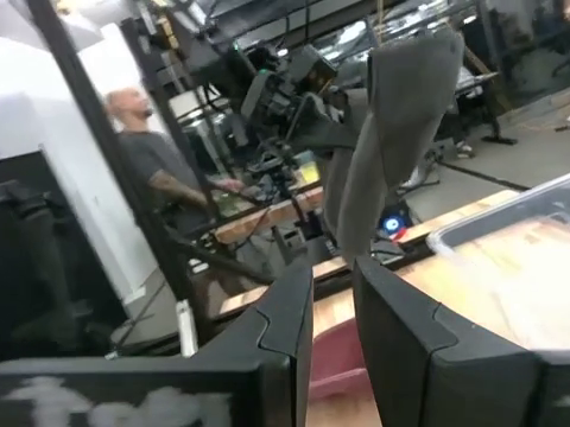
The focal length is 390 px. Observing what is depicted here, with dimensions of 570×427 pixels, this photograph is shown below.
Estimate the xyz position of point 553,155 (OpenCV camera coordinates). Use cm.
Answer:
(241.8, -51.8, 333.3)

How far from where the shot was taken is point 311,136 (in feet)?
1.433

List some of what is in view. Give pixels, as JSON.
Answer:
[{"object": "person", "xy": [143, 154]}]

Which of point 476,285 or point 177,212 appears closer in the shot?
point 476,285

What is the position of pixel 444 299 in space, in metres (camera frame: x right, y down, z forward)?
(0.261, 0.140, 0.618)

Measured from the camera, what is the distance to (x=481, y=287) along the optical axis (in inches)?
14.53

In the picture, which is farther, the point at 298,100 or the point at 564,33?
the point at 564,33

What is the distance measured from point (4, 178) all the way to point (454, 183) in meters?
3.917

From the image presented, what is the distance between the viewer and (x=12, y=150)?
3408 mm

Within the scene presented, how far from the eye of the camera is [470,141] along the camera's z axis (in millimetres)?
4809

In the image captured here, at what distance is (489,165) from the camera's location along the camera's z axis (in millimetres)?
3798

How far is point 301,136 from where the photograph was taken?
0.438m

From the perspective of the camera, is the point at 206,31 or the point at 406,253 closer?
the point at 206,31

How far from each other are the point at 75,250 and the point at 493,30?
5.236 metres

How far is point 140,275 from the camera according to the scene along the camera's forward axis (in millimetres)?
3947

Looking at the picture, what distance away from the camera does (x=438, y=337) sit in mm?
63

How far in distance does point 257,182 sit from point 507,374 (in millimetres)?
2152

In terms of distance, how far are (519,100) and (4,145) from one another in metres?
5.666
